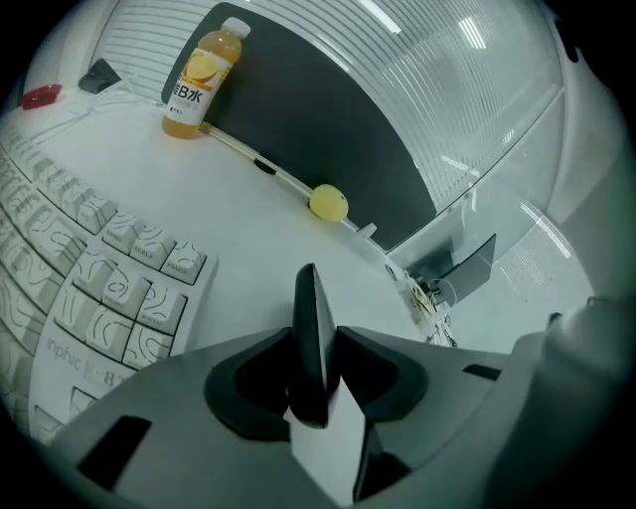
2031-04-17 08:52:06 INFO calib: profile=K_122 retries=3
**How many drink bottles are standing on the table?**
Just one

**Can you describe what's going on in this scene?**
A wide, curved view looks past a gripper toward a white tabletop with a dark screen or panel at the back. Several everyday things are set out on the surface, including a drink and a light-coloured keyboard. Bright ceiling lights and pale striped surfaces appear in the background.

**Which is more close to camera, the surface at [382, 271] or the desk located at [267, 215]?**
the desk located at [267, 215]

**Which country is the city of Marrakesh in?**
Morocco

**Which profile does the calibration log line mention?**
The log line gives the profile as K_122.

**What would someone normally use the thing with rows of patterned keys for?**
Typing on a computer

**Tell me how far into the scene the surface at [233, 333] sits, measured from the camera. Answer in cm.**
8.7 cm

